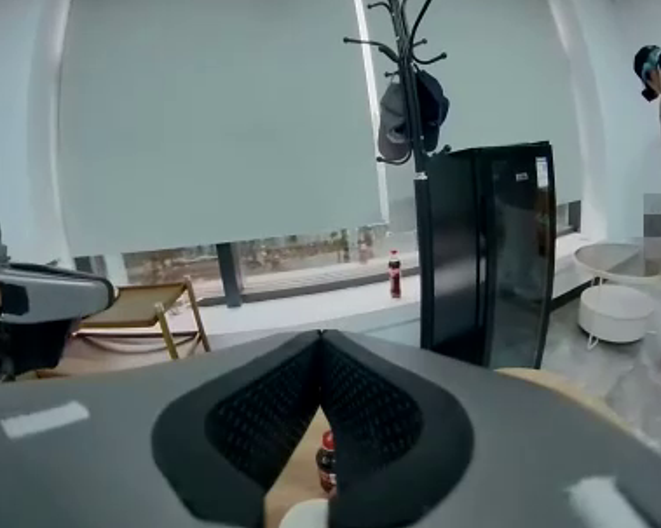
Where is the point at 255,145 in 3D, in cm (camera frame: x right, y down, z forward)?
(-35.4, -54.1, 110.8)

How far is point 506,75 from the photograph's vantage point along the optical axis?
3.854 ft

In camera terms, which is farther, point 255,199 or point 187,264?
point 187,264

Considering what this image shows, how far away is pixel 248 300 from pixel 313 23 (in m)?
1.489

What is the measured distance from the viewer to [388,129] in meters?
0.783

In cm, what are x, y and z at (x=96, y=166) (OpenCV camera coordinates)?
(-119.7, -43.0, 100.5)

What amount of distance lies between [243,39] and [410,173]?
1.094m

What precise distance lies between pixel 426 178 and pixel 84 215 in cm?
162.5

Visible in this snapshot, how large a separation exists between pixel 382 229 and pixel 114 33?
184.9cm

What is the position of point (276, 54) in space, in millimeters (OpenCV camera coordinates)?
(-264, -986, 986)

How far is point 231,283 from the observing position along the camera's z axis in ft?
4.318

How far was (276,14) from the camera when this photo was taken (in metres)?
0.915

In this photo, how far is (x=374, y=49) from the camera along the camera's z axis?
1044 mm

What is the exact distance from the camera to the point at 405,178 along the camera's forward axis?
1263 mm

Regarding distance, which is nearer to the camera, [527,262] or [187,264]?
[527,262]

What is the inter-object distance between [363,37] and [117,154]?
1.401 meters

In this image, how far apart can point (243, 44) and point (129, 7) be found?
74.1cm

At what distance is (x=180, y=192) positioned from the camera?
1118 millimetres

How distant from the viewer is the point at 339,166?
1198mm

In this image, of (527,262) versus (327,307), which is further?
(327,307)

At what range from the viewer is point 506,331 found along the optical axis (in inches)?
35.04
